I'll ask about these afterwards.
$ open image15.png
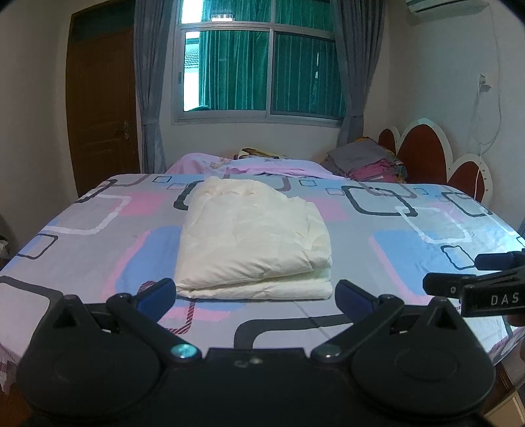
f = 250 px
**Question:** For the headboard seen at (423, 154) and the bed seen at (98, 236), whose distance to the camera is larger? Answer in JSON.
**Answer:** {"estimate": "headboard"}

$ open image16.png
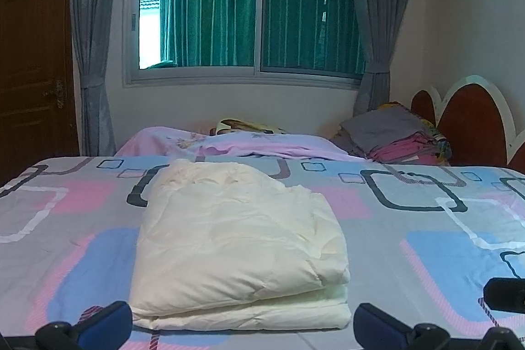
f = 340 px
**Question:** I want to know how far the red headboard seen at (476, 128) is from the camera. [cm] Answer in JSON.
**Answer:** {"estimate_cm": 149}

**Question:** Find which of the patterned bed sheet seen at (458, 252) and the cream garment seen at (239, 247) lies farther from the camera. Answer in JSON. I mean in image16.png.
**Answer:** {"estimate": "patterned bed sheet"}

